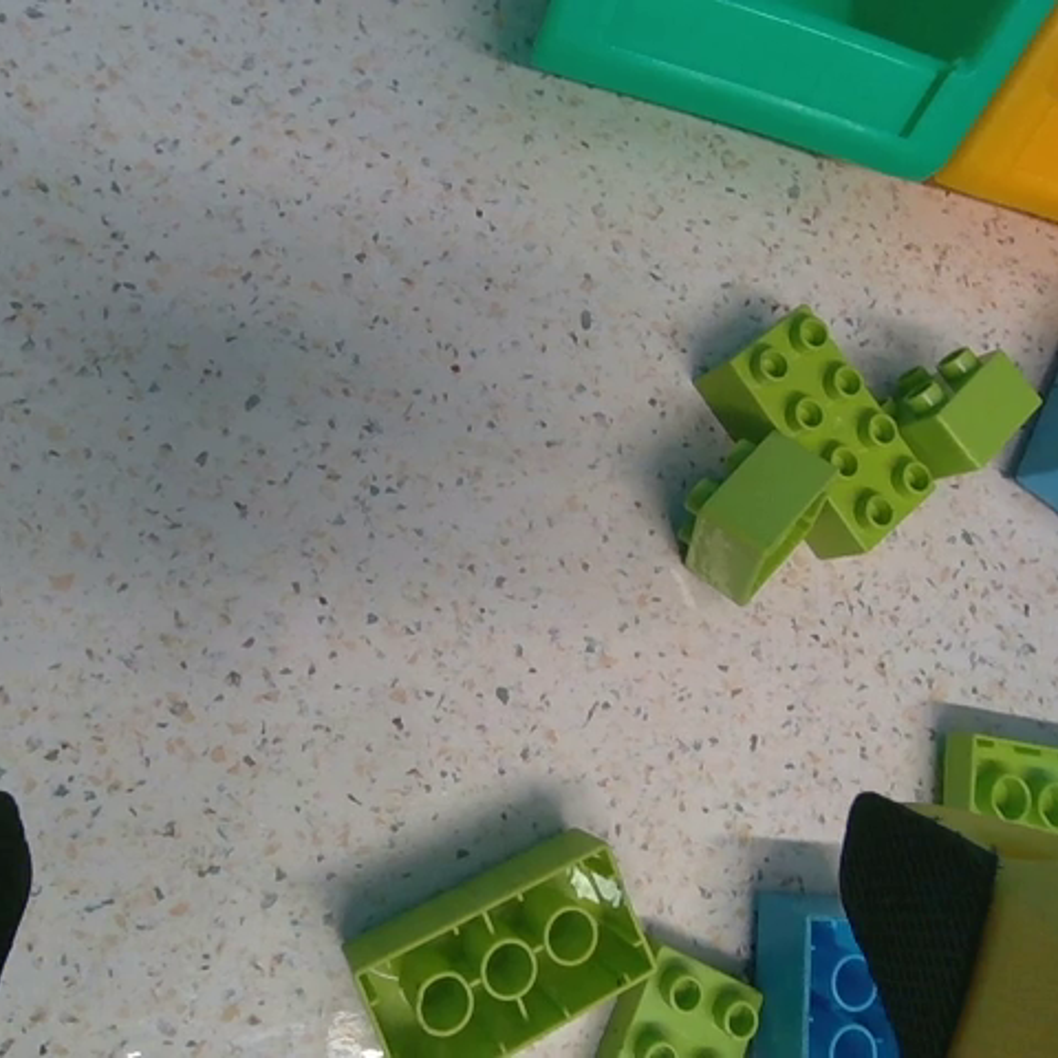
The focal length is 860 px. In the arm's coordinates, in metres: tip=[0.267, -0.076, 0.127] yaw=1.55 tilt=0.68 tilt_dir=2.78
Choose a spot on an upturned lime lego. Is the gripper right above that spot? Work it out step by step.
Upturned lime lego: pixel (501, 955)
Spot straight below the gripper: (307, 747)
Offset right in the image: about 0.044 m
Offset up in the image: about -0.046 m
Image right, in the arm's axes = (cos(yaw), sin(yaw)) = (cos(1.55), sin(1.55)) = (0.021, 1.000)
Image up, in the arm's axes = (-sin(yaw), cos(yaw)) = (-1.000, 0.021)
Move = offset right * image right + offset up * image up = 0.044 * (0.021, 1.000) + (-0.046) * (-1.000, 0.021) = (0.047, 0.043) m
Goal = tip + move = (0.267, -0.076) + (0.047, 0.043) = (0.314, -0.033) m
Distance to move = sqrt(0.047^2 + 0.043^2) = 0.064 m
Lined up (within 0.02 m)? 0.064 >= 0.02, so no
